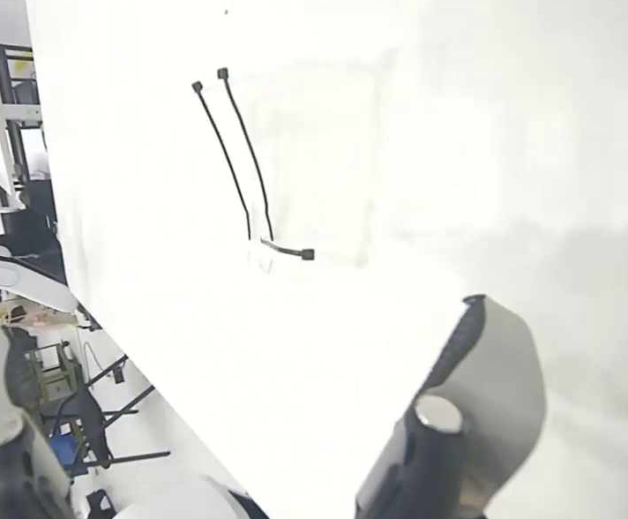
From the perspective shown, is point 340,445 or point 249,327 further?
point 249,327

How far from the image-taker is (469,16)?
0.163 m

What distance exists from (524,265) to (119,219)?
0.416 m

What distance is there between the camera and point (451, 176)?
17.3 cm

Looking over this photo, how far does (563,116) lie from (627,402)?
92 mm

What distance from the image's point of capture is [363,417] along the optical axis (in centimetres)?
22.0

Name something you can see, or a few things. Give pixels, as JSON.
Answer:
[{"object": "crosswise zip tie", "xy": [285, 249]}]

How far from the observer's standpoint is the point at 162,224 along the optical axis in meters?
0.363

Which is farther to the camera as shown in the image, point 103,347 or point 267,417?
point 103,347

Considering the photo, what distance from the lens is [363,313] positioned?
0.210 m

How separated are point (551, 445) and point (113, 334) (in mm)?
542

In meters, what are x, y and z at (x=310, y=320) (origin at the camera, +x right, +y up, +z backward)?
(-0.003, -0.037, -0.239)

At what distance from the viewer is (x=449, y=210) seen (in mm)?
175

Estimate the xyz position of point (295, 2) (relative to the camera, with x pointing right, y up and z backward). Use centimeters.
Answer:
(-1.2, 12.5, -21.4)

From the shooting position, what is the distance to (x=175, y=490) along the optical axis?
55.3 centimetres

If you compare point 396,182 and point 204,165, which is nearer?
point 396,182

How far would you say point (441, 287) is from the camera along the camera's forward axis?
180mm

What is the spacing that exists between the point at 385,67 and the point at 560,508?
0.186 meters
